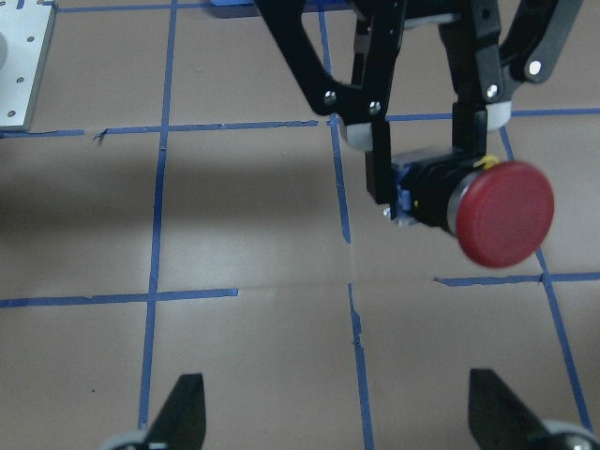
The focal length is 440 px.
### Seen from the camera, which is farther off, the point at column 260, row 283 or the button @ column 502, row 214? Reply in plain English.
The point at column 260, row 283.

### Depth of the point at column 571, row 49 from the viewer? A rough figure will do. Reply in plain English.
Approximately 27 inches.

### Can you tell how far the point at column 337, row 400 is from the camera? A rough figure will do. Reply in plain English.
Around 19 inches.

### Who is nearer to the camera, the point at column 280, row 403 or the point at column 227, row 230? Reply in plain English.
The point at column 280, row 403 is nearer the lens.

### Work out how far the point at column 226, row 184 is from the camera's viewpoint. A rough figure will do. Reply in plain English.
Looks like 23 inches.

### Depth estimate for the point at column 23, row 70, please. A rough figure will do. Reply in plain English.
That's 25 inches.

